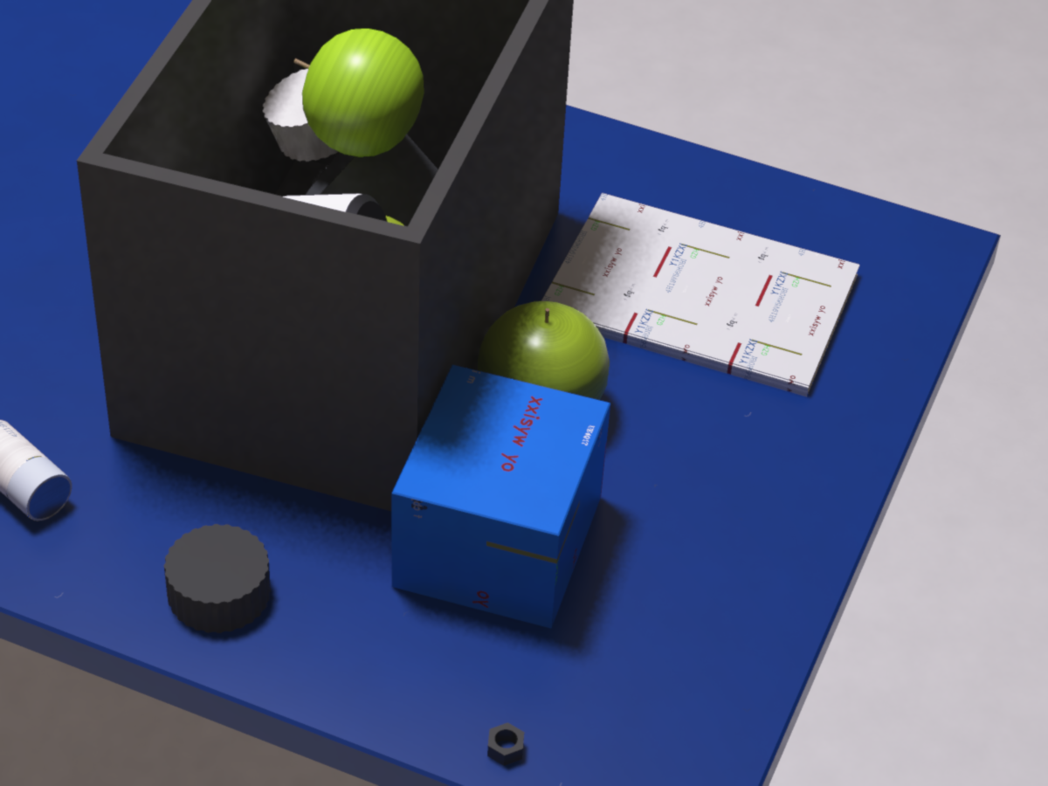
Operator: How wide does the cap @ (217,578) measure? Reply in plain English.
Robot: About 6 centimetres.
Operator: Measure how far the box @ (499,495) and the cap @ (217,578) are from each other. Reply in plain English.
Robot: The distance is about 17 centimetres.
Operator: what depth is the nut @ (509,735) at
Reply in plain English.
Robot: Its depth is about 126 centimetres.
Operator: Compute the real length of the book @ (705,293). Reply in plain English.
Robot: Around 19 centimetres, longest side.
